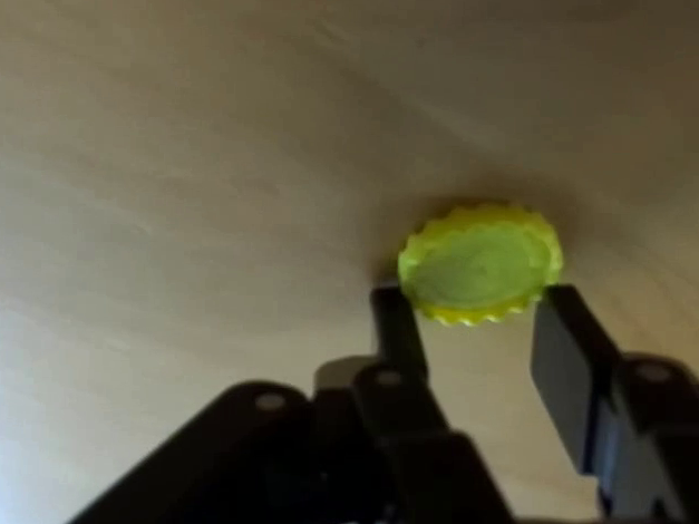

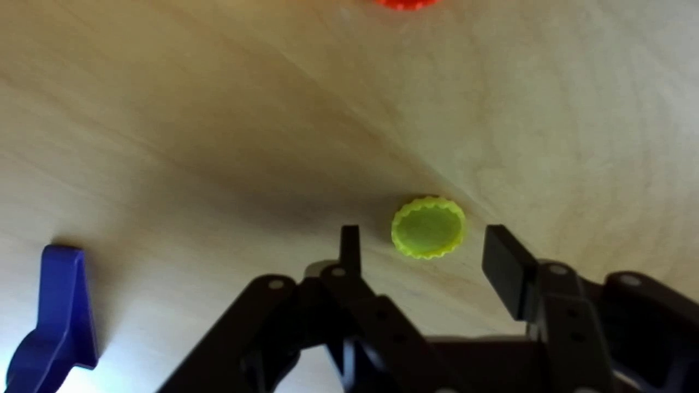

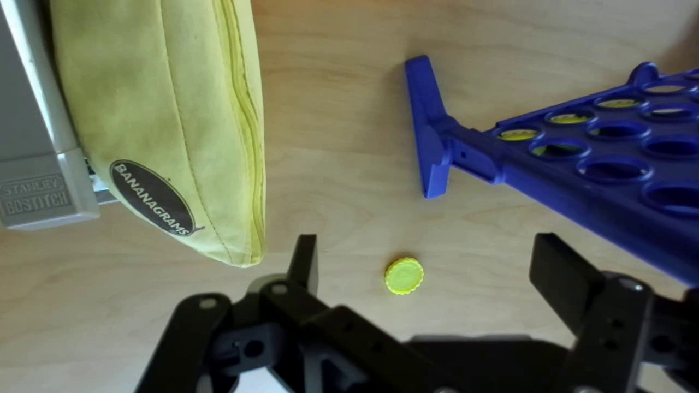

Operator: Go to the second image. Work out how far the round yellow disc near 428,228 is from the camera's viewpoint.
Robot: Relative to the camera, the round yellow disc near 428,228 sits at a depth of 17.0cm.
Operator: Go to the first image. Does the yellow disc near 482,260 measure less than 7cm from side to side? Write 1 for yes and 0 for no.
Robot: 1
